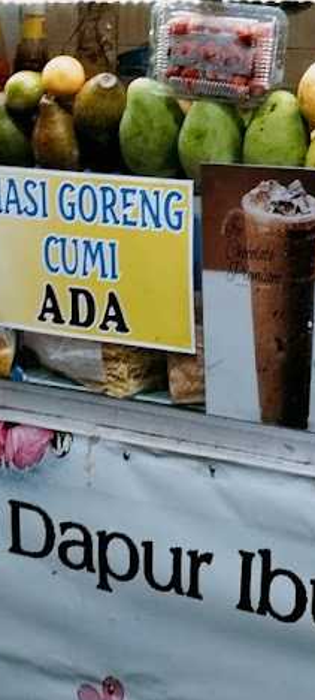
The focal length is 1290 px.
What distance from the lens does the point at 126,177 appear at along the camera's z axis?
8.31 ft

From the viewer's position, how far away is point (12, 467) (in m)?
2.65

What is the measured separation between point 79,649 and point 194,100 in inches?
43.2

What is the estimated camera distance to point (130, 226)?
254 centimetres

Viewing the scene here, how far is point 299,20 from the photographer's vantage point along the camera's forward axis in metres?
2.38

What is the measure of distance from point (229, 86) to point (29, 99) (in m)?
0.47

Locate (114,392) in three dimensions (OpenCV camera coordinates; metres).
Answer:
(-0.09, 0.08, 2.68)

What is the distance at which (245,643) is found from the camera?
2.43 m

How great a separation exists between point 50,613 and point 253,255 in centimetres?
84

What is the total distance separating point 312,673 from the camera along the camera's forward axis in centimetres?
236

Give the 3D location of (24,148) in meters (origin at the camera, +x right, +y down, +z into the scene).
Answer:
(-0.28, -0.42, 2.70)

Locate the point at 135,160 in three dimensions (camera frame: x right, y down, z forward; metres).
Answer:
(-0.05, -0.38, 2.55)

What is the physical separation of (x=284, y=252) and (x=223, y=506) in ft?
1.56

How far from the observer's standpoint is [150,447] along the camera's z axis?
2.49 m

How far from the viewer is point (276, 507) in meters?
2.35

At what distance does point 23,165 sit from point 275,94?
1.94 ft

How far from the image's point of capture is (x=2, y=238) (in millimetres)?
2715

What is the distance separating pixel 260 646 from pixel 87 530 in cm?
41
